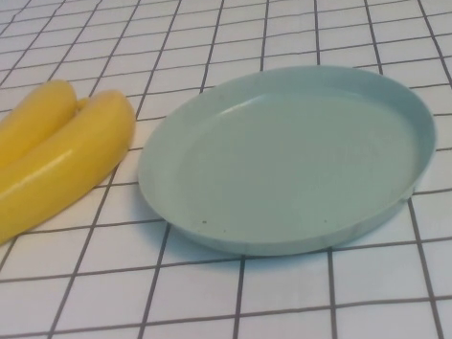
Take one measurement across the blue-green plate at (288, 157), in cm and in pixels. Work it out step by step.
Actual size ≈ 19.1 cm
Edges: (140, 184), (435, 138)
Size in pixels = sqrt((435 - 140)^2 + (184 - 138)^2) = 299 px
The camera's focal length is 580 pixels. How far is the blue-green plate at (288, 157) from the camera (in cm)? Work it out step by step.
Distance from the camera = focal length * actual size / size in pixels = 580 * 19.1 / 299 = 37.1 cm
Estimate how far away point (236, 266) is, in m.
0.334
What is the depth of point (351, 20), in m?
0.559
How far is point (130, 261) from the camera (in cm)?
34.9
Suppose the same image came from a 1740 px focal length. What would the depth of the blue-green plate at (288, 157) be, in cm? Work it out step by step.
Distance from the camera = focal length * actual size / size in pixels = 1740 * 19.1 / 299 = 111.2 cm
